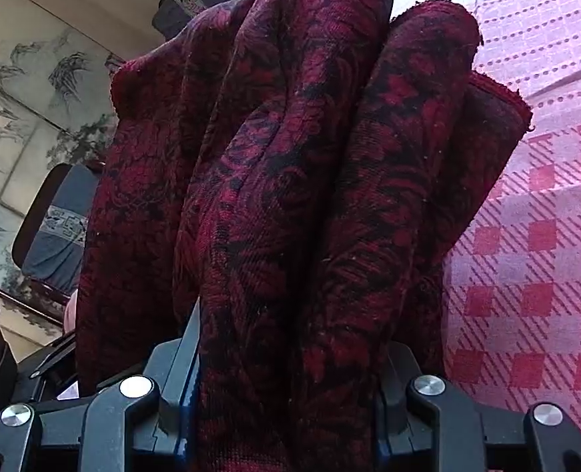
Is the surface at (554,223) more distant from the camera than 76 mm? yes
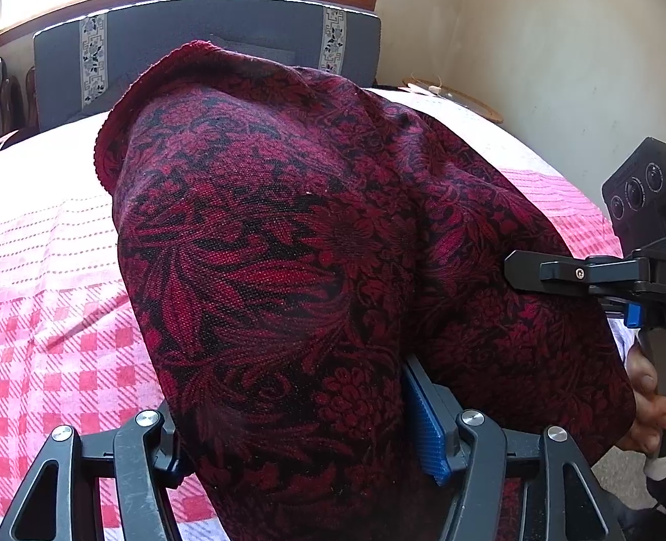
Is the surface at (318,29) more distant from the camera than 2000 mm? no
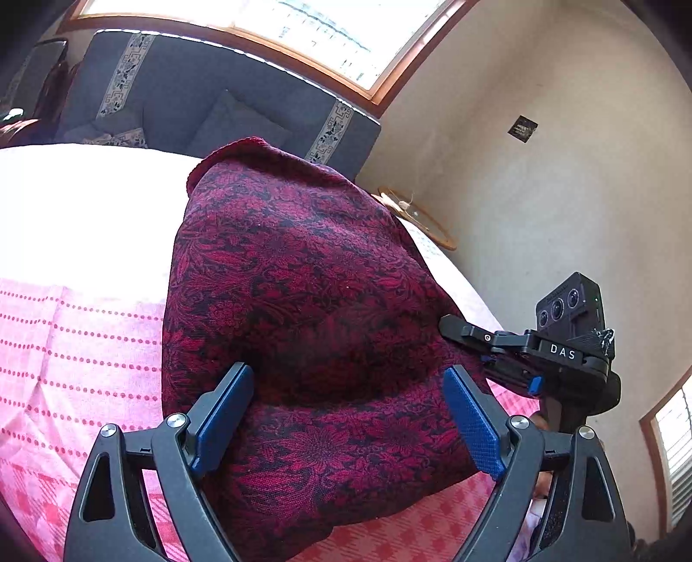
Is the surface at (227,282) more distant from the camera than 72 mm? yes
